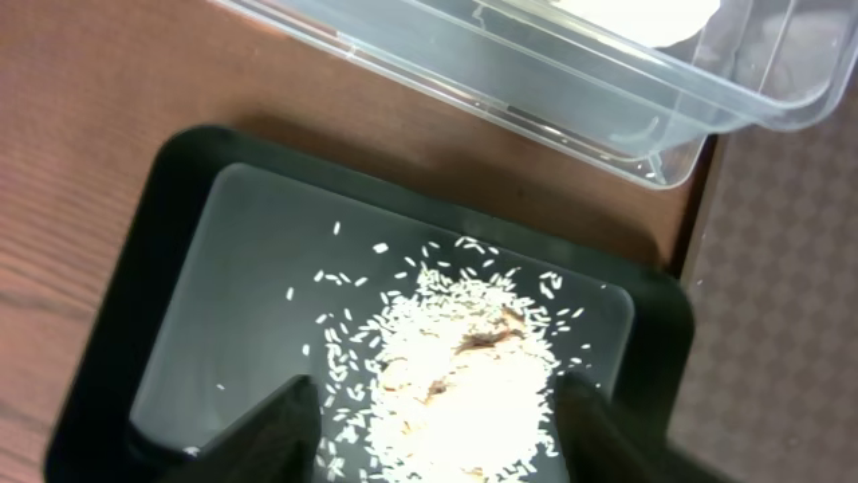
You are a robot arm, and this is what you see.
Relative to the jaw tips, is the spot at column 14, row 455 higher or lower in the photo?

lower

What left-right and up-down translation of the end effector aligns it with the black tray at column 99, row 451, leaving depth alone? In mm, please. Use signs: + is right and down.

(-166, +117)

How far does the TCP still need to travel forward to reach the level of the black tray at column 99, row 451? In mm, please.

76

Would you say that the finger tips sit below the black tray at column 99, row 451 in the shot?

no

